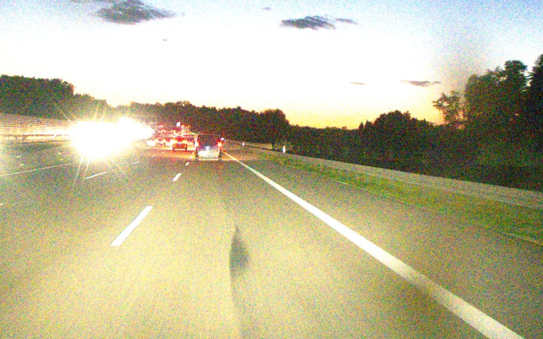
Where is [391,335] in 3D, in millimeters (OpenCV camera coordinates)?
(964, 1277, 6028)

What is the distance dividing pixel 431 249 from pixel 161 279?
4709mm

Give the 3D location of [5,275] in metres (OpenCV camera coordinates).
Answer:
(-3.00, 1.15, 8.15)

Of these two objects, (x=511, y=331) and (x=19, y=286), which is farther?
(x=19, y=286)

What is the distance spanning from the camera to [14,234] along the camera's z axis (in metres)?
11.7

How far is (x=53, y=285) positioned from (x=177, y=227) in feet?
18.4

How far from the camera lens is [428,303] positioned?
7.38 m

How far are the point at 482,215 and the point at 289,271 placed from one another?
8522 mm

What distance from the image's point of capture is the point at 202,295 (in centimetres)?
742

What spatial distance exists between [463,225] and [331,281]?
23.4 feet

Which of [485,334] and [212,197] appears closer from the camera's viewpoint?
[485,334]

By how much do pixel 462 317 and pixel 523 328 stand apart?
543 millimetres

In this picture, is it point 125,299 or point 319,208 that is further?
point 319,208

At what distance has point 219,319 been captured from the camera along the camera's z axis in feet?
21.3

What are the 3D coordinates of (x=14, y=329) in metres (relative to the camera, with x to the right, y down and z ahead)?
(-2.08, 1.23, 5.87)

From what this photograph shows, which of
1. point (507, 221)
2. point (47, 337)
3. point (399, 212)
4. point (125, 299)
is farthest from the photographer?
point (399, 212)

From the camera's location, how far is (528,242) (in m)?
12.4

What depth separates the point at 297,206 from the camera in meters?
18.2

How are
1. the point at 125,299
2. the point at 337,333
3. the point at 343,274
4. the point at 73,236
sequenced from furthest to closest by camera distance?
the point at 73,236 → the point at 343,274 → the point at 125,299 → the point at 337,333

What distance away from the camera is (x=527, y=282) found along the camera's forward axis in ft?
28.6

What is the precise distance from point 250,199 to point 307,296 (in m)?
12.4

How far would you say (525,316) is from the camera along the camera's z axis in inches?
272

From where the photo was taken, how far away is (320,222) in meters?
14.5
